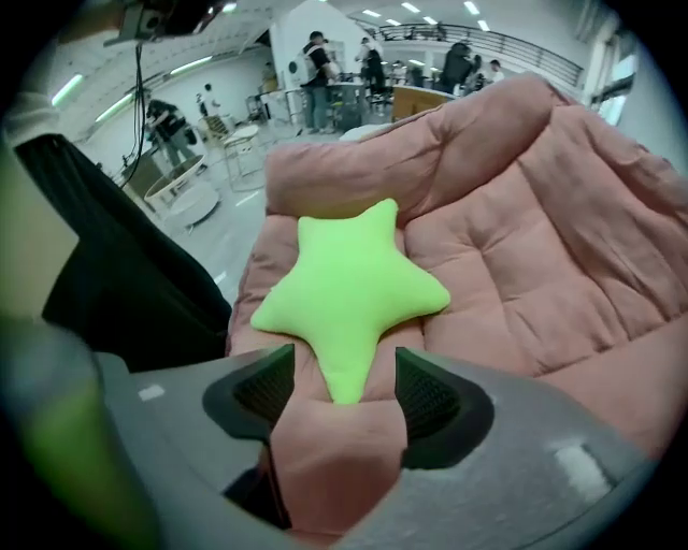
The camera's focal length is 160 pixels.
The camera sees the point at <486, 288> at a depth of 221 mm.
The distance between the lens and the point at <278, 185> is 329 mm.
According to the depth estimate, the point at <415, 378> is 66 mm from the camera.
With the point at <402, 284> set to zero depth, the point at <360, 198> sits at 90 mm.
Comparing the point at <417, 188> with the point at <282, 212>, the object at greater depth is the point at <282, 212>.
